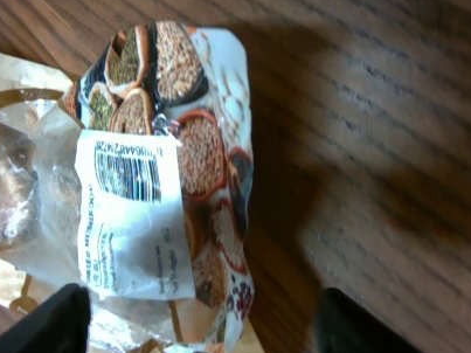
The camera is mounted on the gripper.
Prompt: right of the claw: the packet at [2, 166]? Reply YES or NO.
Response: NO

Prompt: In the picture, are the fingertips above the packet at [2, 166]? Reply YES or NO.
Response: NO

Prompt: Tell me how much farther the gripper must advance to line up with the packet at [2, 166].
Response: 58 millimeters

